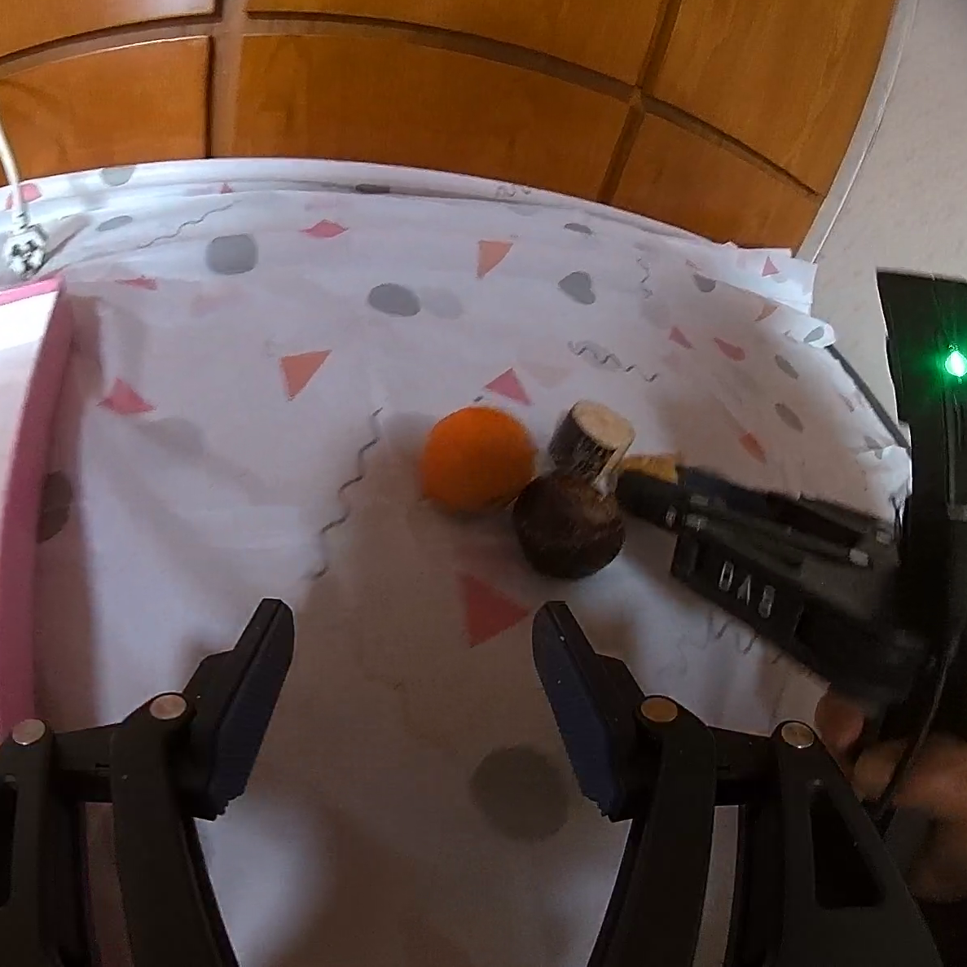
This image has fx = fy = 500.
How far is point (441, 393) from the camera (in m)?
0.23
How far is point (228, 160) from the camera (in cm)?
33.1
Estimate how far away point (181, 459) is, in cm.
17.5
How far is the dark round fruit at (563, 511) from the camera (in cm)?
18.1
